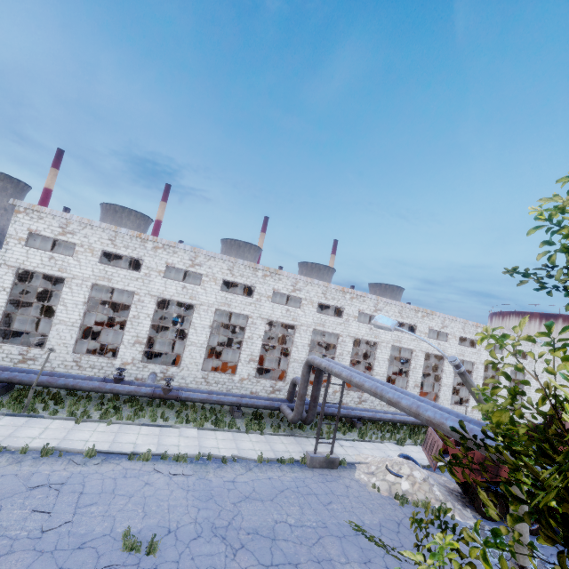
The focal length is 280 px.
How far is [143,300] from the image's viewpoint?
21734mm

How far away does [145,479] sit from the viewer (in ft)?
36.6

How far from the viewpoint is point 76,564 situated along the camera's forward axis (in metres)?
7.31

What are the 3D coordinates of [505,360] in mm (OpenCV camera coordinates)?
(26719, 9193, 34406)

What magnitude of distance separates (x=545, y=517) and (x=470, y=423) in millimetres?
8424

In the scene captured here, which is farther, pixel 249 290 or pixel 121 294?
pixel 249 290

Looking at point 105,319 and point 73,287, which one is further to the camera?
point 105,319

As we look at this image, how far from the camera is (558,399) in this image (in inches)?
110

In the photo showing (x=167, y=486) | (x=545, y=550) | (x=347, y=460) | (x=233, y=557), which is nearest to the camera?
(x=233, y=557)

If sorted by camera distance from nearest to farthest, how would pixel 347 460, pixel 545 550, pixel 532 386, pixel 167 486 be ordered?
pixel 167 486 < pixel 545 550 < pixel 347 460 < pixel 532 386

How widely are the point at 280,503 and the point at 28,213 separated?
77.6ft

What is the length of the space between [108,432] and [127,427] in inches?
42.0

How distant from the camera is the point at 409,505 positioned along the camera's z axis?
13.2m

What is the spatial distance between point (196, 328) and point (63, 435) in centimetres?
1091

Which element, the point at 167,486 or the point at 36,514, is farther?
the point at 167,486

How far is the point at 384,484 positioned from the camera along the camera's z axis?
46.7 feet

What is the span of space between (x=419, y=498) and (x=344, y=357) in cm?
1393

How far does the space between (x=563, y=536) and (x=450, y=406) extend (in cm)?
3567

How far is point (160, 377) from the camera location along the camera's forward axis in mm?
21875

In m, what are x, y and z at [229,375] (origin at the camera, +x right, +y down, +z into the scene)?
(-4.54, 7.56, 23.61)

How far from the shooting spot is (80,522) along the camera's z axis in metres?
8.59

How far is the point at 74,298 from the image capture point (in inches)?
798

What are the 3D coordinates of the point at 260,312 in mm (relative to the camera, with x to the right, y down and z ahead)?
(-2122, 2430, 24688)
